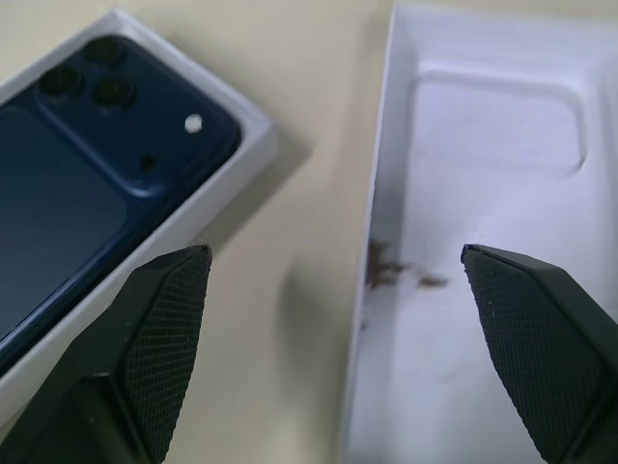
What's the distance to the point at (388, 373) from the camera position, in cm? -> Maybe 12.4 cm.
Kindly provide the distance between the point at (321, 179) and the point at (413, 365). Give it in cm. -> Roughly 7.4 cm in a straight line.
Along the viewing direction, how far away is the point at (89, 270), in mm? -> Somewhere near 117 mm.
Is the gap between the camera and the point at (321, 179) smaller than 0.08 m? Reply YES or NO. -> NO
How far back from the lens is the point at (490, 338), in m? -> 0.087 m from the camera.
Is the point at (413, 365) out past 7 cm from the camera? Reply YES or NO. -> YES
